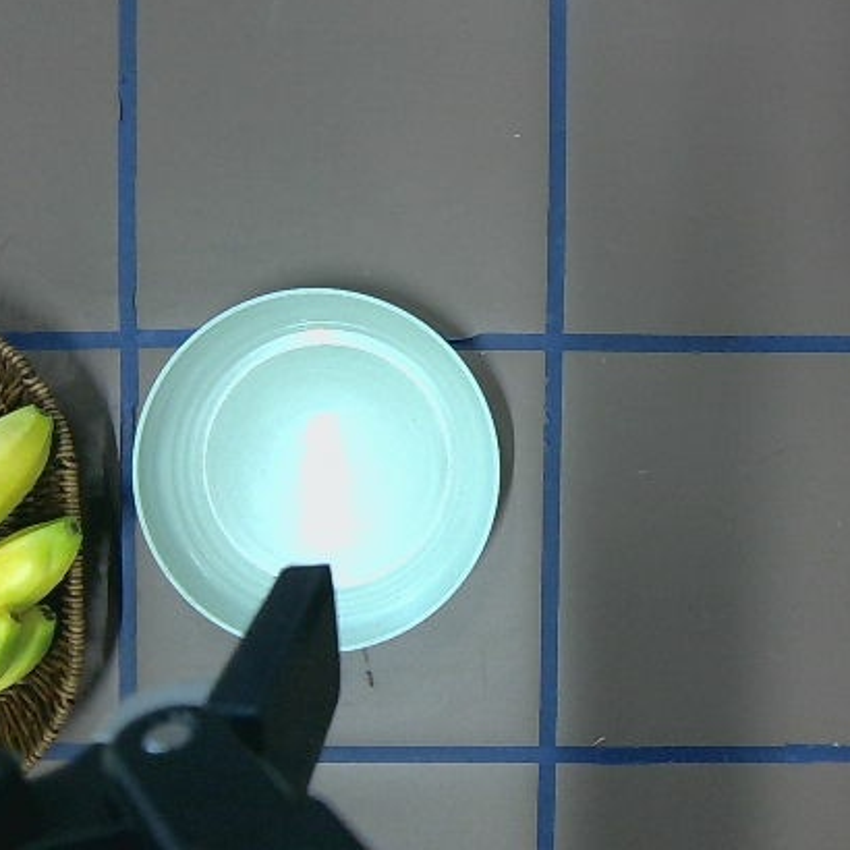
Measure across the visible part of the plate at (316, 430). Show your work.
Real size ≈ 19.4 cm
Edges: (135, 438), (495, 493)
Apparent size = sqrt((495 - 135)^2 + (493 - 438)^2) = 364 px
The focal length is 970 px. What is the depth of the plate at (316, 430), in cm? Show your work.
Depth = focal length * real size / apparent size = 970 * 19.4 / 364 = 51.7 cm
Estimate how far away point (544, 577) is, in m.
0.55
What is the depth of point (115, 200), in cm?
53.2
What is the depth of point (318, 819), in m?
0.08
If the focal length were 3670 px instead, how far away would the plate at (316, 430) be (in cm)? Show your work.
Depth = focal length * real size / apparent size = 3670 * 19.4 / 364 = 195.6 cm
